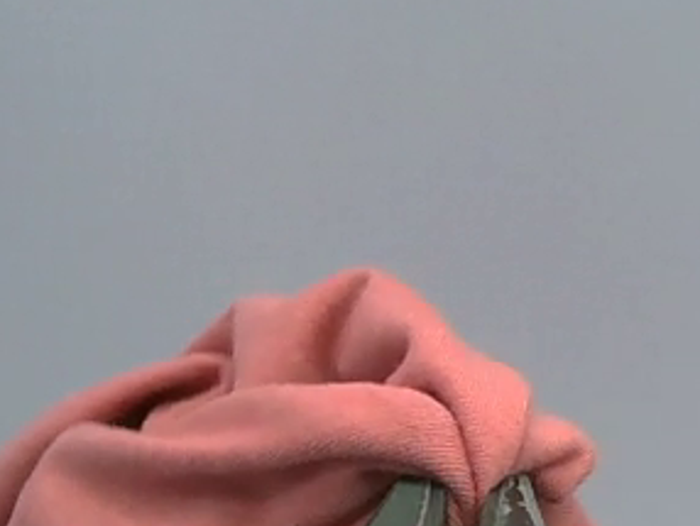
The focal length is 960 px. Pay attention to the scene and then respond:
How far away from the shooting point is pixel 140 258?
1.787 ft

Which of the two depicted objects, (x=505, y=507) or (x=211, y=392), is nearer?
(x=505, y=507)

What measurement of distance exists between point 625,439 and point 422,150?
260 mm

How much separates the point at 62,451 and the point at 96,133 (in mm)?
397

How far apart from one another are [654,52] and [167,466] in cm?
48.1

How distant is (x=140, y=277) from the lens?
549 mm

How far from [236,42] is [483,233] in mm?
176

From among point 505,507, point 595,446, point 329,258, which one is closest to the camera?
point 505,507

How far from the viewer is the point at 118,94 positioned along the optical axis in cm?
51.2

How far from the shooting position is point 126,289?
54.9 centimetres

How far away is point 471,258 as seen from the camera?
57.5 centimetres

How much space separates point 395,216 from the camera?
0.558m

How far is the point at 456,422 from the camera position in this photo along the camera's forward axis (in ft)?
0.413

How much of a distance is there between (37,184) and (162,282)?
0.080 meters

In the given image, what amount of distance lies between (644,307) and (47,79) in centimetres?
37.3

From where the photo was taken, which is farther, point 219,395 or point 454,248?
point 454,248

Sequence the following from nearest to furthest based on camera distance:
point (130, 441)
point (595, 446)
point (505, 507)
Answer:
point (505, 507) < point (130, 441) < point (595, 446)

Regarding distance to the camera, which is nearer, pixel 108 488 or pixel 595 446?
pixel 108 488

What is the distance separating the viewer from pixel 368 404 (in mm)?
129

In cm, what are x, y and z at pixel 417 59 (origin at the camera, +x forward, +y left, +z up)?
(52.8, -3.8, 11.0)

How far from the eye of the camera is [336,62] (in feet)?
1.711

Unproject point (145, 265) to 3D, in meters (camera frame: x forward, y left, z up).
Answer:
(0.546, 0.108, -0.002)

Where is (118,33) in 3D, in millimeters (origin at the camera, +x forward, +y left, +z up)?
(502, 110, 112)
